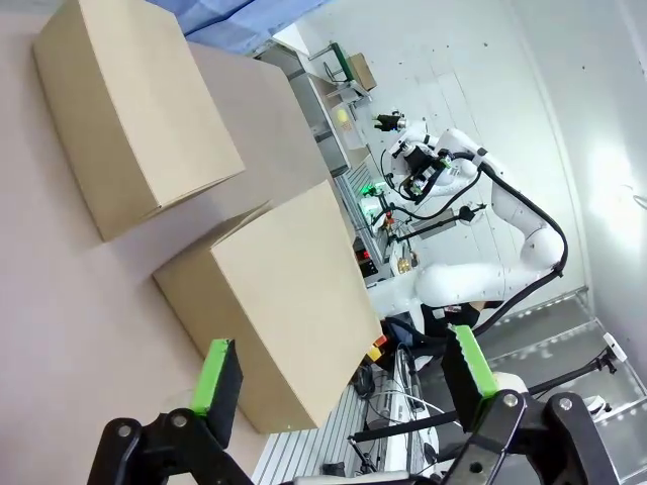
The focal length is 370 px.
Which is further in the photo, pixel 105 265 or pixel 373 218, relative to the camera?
pixel 373 218

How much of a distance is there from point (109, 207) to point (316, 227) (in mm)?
265

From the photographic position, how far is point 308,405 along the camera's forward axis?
15.15 inches

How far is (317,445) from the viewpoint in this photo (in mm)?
800

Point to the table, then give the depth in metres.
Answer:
(62, 304), 0.247 metres

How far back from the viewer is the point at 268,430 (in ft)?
1.347

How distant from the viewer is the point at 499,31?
261.3cm

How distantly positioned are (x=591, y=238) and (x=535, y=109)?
134.8 centimetres

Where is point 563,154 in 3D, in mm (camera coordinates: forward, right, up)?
(2753, 2179, 850)

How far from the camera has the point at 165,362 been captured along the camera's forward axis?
0.334 meters

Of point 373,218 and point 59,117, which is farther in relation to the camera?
point 373,218

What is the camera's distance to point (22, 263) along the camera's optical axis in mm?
221

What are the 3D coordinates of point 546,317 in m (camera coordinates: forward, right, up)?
(3.421, 2.419, -0.759)

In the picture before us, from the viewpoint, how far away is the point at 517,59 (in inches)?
104.04

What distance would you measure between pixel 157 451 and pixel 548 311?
14.042 ft

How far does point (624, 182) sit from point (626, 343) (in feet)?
5.332

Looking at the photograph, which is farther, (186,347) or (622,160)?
(622,160)

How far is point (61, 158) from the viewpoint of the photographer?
0.916 ft
